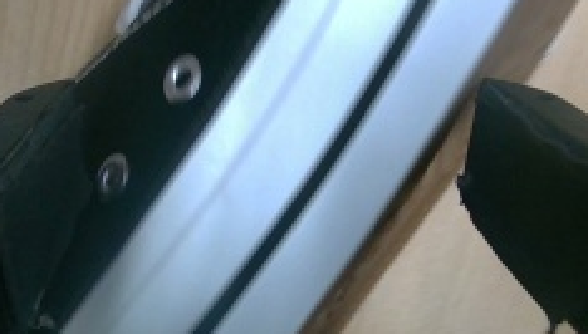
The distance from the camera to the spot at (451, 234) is 17 centimeters.
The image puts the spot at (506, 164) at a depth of 9 centimeters.
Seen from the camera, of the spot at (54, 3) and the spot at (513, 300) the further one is the spot at (513, 300).
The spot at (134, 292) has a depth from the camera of 9 centimeters.
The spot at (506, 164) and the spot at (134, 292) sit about 7 centimeters from each other.
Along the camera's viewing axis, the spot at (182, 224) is 9 centimeters out.
